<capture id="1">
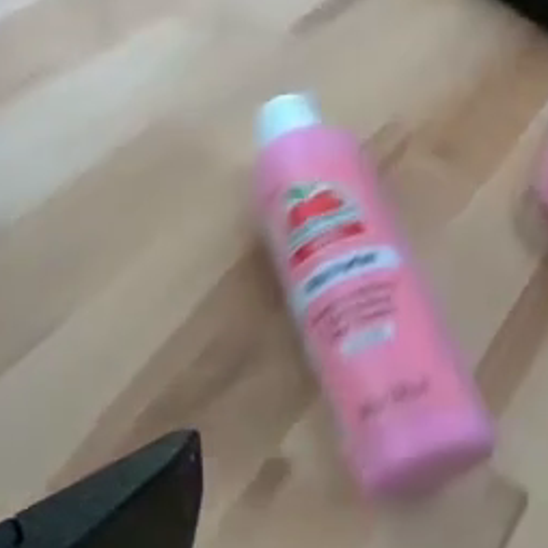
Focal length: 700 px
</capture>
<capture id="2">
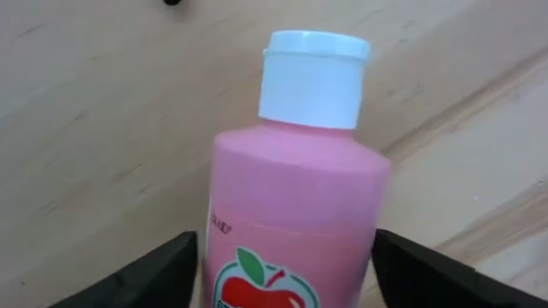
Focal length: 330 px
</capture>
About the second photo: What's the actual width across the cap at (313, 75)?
2.5 centimeters.
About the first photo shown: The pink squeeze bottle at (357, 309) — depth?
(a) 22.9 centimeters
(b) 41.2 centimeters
a
